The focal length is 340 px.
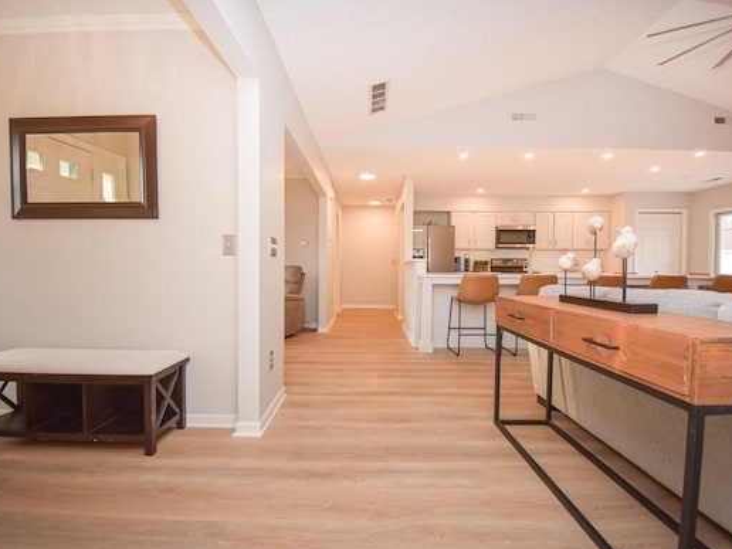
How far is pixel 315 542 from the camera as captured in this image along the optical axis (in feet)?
4.03

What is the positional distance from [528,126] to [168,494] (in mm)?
4615

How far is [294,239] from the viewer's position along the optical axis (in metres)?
5.79

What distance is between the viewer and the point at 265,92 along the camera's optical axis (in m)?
2.12

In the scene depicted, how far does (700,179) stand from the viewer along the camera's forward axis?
5449 mm

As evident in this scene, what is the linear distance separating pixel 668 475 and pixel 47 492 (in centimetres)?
266

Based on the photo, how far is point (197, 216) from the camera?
2.15 metres

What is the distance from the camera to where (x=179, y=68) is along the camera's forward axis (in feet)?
6.96

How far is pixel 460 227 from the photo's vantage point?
22.1ft

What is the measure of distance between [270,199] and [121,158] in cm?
93

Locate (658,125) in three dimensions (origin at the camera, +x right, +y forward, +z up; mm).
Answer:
(3461, 4076, 1757)

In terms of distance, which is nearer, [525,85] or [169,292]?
[169,292]

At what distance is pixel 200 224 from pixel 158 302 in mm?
564

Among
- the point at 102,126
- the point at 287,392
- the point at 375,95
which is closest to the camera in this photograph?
the point at 102,126

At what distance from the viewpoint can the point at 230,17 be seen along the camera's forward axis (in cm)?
163

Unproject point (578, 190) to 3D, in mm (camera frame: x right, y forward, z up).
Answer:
(3867, 6277, 1523)

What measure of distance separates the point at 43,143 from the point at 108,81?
1.87 feet

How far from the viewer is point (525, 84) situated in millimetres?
3840

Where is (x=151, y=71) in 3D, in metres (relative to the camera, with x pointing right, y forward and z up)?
(-1.33, 2.13, 1.25)

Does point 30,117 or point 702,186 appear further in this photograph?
point 702,186

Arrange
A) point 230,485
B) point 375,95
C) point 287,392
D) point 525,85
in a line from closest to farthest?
point 230,485 < point 287,392 < point 375,95 < point 525,85

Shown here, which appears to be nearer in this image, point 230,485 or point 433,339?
point 230,485

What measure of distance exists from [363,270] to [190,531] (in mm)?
6798
